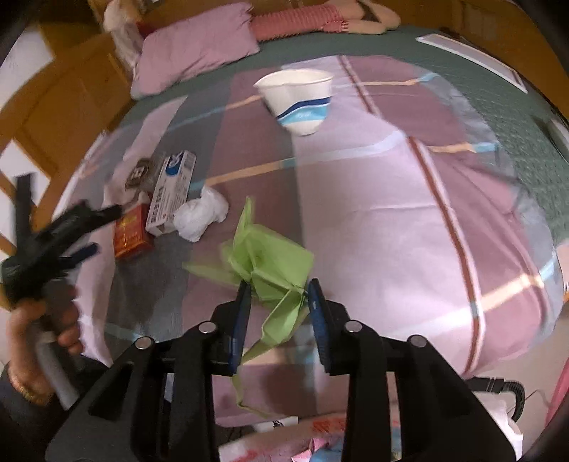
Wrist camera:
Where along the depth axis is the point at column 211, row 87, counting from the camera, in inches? 18.6
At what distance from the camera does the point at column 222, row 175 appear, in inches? 10.8
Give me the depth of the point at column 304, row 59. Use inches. 17.8
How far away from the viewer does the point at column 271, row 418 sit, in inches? 5.2
